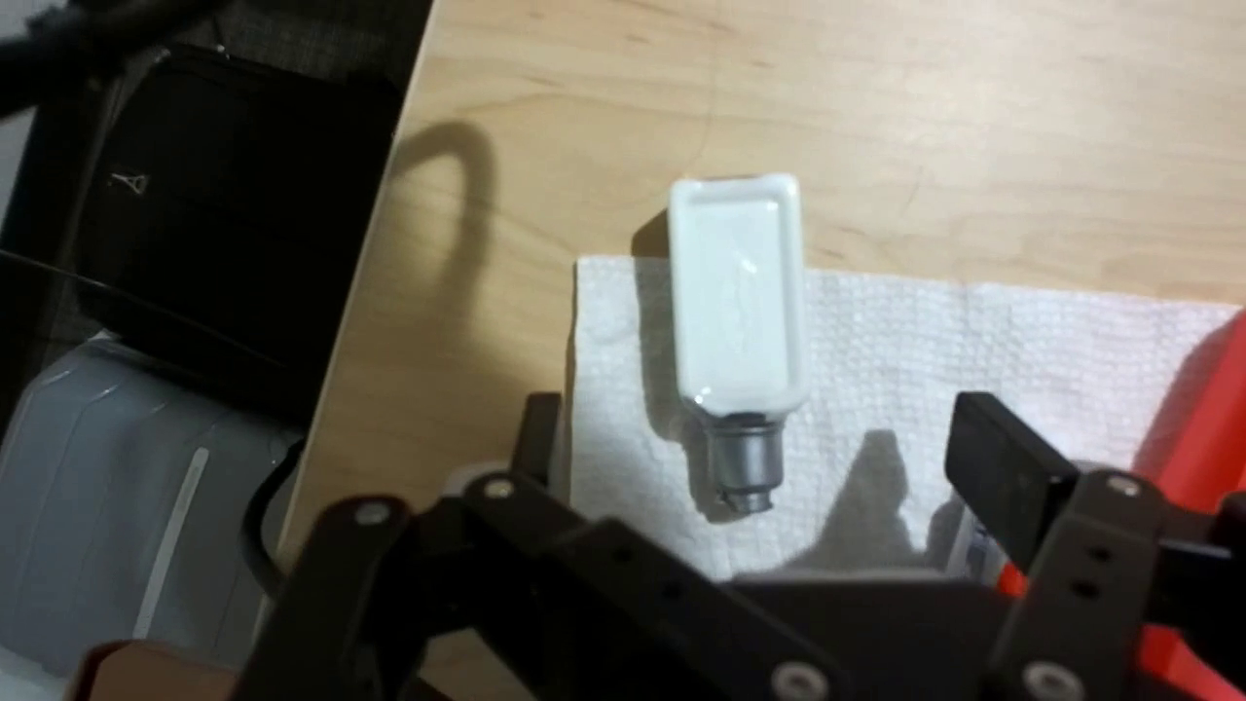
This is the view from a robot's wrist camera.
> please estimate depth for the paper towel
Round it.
0.19 metres
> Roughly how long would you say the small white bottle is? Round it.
0.08 metres
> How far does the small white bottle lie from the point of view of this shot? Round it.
0.17 metres
